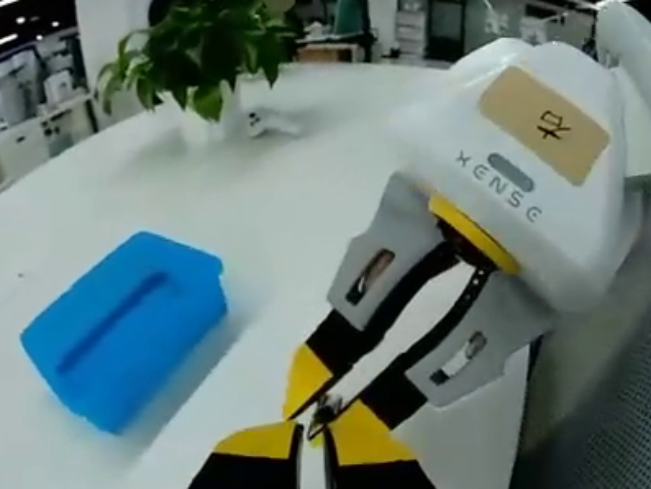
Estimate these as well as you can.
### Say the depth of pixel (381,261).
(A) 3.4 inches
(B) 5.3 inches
B

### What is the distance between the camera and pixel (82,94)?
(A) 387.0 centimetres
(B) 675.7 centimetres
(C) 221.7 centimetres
C

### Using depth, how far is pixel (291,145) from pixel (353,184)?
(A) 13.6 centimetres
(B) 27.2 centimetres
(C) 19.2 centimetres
C

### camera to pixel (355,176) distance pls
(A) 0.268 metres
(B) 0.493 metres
B

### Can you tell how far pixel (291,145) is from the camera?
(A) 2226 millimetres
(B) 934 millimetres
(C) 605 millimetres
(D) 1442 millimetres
C

